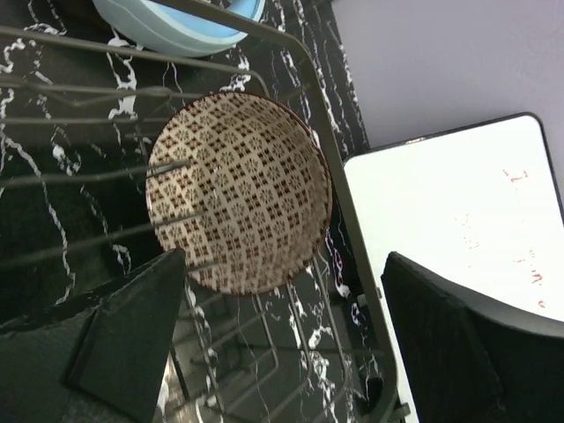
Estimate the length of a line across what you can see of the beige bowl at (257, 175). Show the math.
Real size ≈ 11.6 cm
Edge pixels: (170, 122), (308, 260)
Size in the image = √((308 − 170)² + (260 − 122)²) = 195 px
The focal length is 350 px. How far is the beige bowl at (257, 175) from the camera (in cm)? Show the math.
Distance from the camera = focal length × real size ÷ size in the image = 350 × 11.6 ÷ 195 = 20.8 cm
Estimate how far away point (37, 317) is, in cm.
7.9
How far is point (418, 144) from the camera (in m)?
0.434
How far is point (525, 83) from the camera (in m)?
0.467
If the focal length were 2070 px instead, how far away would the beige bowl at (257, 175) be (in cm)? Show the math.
Distance from the camera = focal length × real size ÷ size in the image = 2070 × 11.6 ÷ 195 = 123.1 cm
